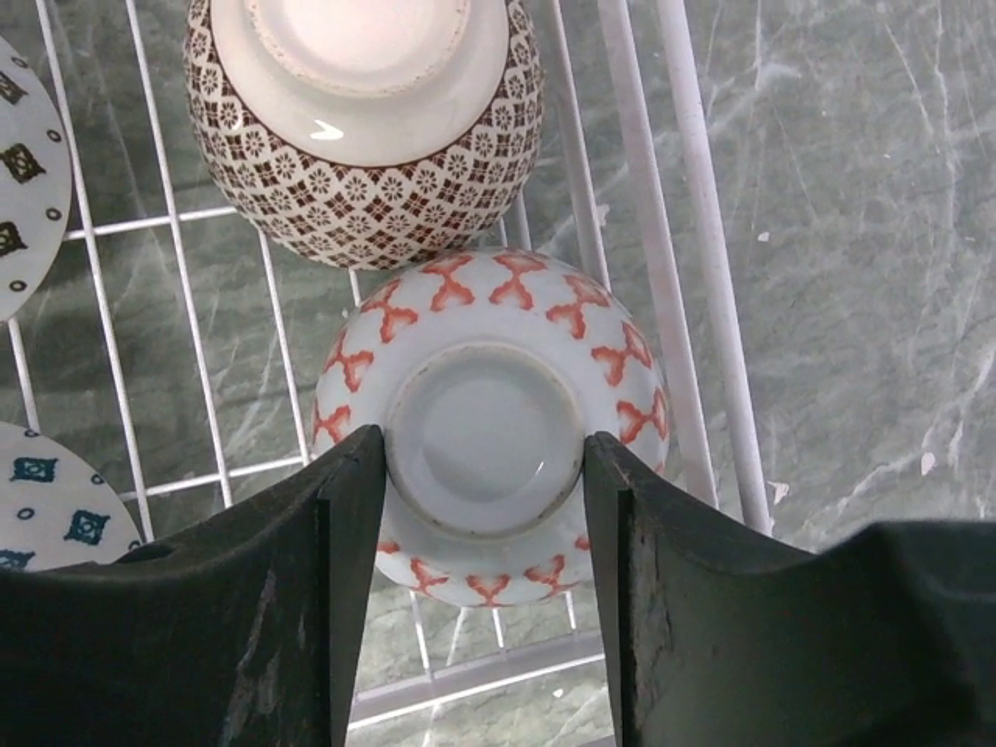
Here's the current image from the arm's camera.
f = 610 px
Moving straight along its axis, the tool tip reaches the level of the red-patterned bowl at [489, 358] after 13 millimetres.
The TCP must translate sideways to align with the red-patterned bowl at [489, 358], by 2 millimetres left.
